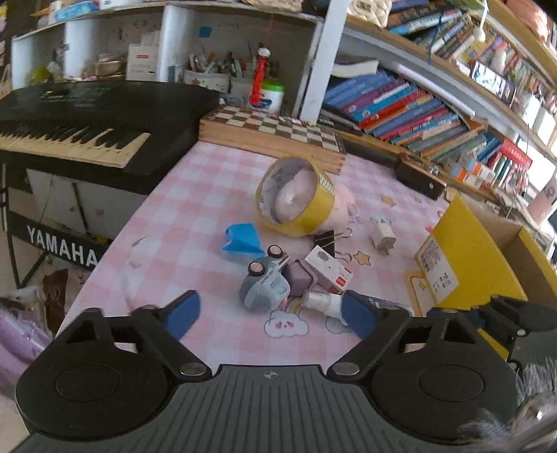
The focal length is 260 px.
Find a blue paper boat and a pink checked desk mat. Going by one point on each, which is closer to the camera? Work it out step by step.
Blue paper boat: pixel (241, 241), depth ≈ 26.1 cm
Pink checked desk mat: pixel (195, 216), depth ≈ 30.9 cm
Depths: 26.1 < 30.9
Closer: blue paper boat
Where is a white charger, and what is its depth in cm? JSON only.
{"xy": [383, 239], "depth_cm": 32.3}
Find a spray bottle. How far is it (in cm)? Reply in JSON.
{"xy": [322, 301], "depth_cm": 22.7}
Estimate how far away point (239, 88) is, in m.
0.669
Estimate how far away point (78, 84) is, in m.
0.514
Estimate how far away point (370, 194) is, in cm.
45.7
